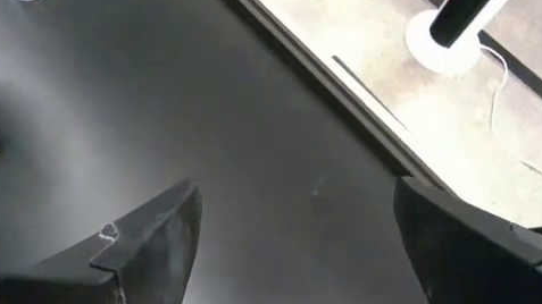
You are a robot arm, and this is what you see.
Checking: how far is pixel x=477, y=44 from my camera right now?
It's 1.456 meters away.
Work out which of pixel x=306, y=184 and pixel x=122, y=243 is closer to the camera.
Pixel x=122, y=243 is closest.
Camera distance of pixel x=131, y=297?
0.064 meters, roughly.
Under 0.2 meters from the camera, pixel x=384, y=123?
No.
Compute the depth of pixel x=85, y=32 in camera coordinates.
That's 0.430 meters.
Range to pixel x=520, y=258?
Roughly 0.063 meters.
